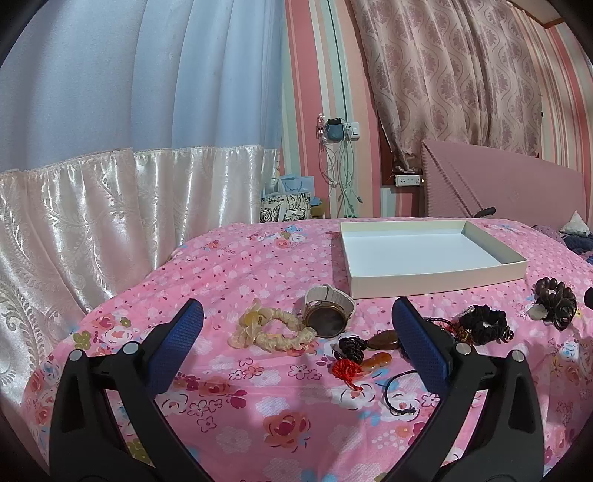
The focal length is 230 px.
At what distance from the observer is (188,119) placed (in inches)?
20.43

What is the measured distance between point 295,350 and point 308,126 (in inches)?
48.04

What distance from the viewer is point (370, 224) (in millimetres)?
477

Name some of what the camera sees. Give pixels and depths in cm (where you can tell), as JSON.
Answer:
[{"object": "pink floral bedspread", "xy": [259, 267], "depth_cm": 37.4}, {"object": "brown stone pendant", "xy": [386, 340], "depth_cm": 19.6}, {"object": "black scrunchie", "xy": [482, 324], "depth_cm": 16.2}, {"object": "cream scrunchie", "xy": [272, 330], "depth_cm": 23.4}, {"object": "dark bead bracelet", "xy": [556, 302]}, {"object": "dark knotted charm", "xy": [352, 347], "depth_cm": 18.8}]

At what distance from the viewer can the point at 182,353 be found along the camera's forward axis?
79 millimetres

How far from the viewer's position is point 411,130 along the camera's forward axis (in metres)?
1.00

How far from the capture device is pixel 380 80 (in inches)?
34.65

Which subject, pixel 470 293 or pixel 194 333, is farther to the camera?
pixel 470 293

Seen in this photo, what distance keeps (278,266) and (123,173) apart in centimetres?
30.2

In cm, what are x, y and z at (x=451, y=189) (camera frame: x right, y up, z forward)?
(80.8, 24.8, 96.6)

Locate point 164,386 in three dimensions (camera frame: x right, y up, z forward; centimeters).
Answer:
(-4.8, -5.5, 6.0)

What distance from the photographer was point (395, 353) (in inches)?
7.15

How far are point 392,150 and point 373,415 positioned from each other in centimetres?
117.2

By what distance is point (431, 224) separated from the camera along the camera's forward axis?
0.44 meters

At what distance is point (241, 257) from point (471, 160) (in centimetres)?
127.1

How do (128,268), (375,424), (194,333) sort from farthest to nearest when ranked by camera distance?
(128,268) → (375,424) → (194,333)

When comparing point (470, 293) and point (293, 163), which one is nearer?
point (470, 293)

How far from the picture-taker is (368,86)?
949 millimetres
